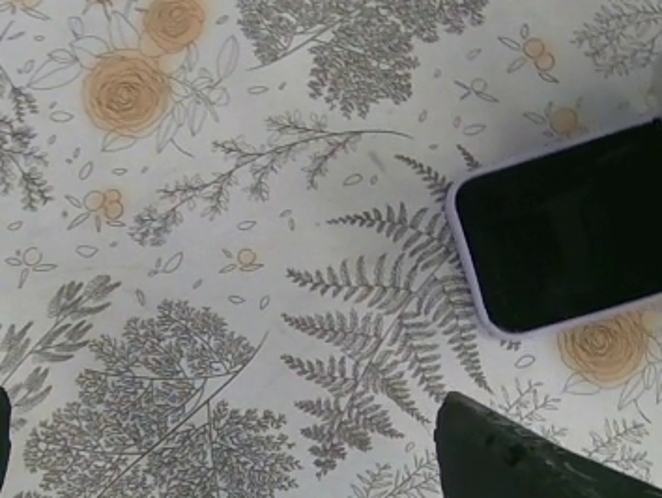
Question: Tell me the distance from the viewpoint to the surface at (474, 351). Measure in cm. Number only.
Answer: 32.6

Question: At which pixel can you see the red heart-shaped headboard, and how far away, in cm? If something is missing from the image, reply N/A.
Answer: N/A

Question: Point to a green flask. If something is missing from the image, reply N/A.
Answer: N/A

Question: How far is the surface at (206, 341) located from the surface at (174, 72)? Measure in cm. Number only.
Answer: 12.4

Question: What depth would a depth sensor at the camera report for the cased phone at (571, 236)? Measure in cm. Number only. If something is missing from the image, reply N/A.
Answer: 32.8

